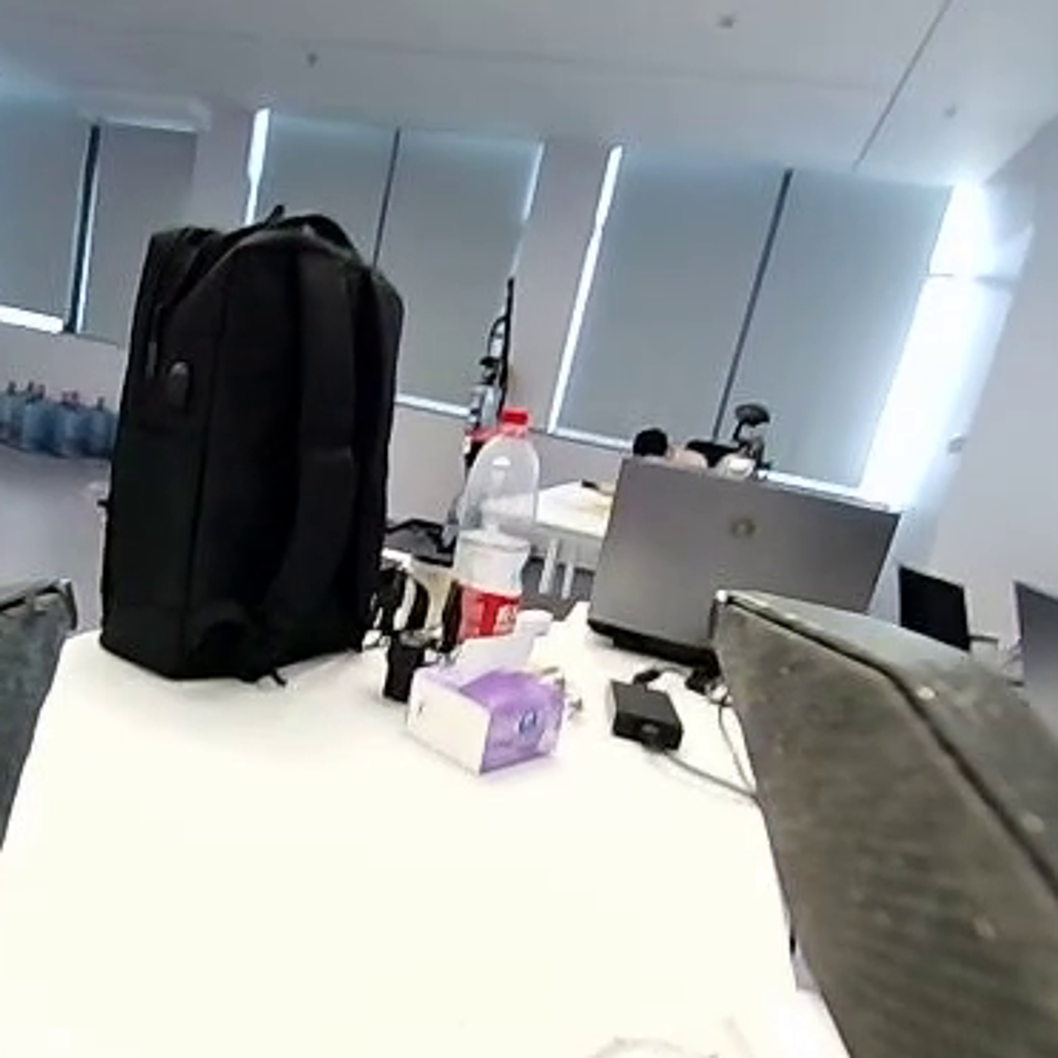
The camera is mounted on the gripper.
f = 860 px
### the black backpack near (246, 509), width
25 cm

